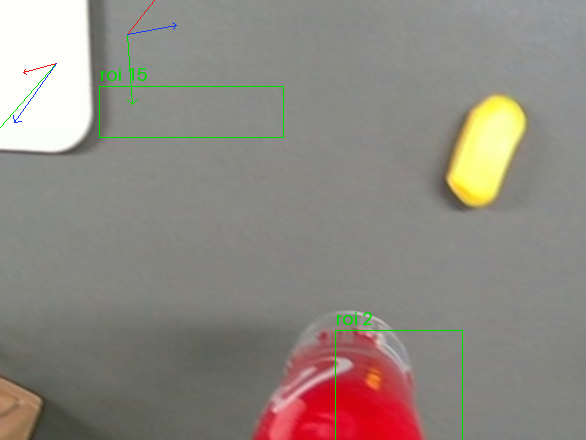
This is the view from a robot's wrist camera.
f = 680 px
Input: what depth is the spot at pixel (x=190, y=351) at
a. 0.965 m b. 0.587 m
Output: b. 0.587 m
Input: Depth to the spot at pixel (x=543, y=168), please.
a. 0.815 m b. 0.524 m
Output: b. 0.524 m
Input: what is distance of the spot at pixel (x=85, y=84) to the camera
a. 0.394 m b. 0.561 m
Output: b. 0.561 m
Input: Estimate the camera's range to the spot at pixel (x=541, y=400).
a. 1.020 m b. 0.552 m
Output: b. 0.552 m
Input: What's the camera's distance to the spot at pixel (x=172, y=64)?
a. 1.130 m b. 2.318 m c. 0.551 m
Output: c. 0.551 m
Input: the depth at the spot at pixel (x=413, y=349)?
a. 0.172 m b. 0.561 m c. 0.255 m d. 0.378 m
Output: b. 0.561 m
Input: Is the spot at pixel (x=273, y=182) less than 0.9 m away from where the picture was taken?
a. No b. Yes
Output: b. Yes
